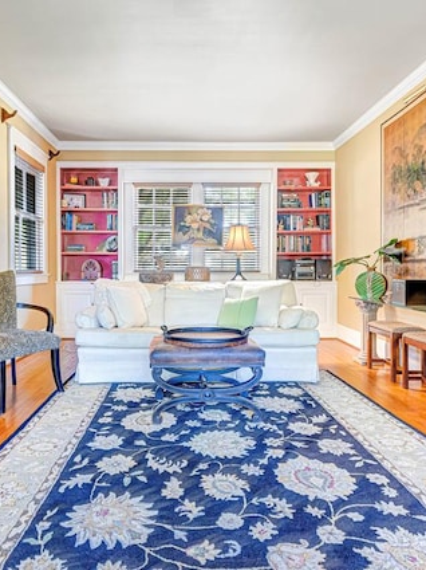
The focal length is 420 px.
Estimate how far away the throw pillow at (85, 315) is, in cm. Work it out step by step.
Endpoints: (74, 319), (97, 319)
True size ~ 19.8 cm
Size in pixels = 97 - 74 = 23 px
Distance from the camera = focal length * true size / size in pixels = 420 * 19.8 / 23 = 361.6 cm
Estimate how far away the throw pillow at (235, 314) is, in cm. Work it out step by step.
Endpoints: (219, 312), (257, 312)
True size ~ 32.6 cm
Size in pixels = 257 - 219 = 38 px
Distance from the camera = focal length * true size / size in pixels = 420 * 32.6 / 38 = 360.3 cm
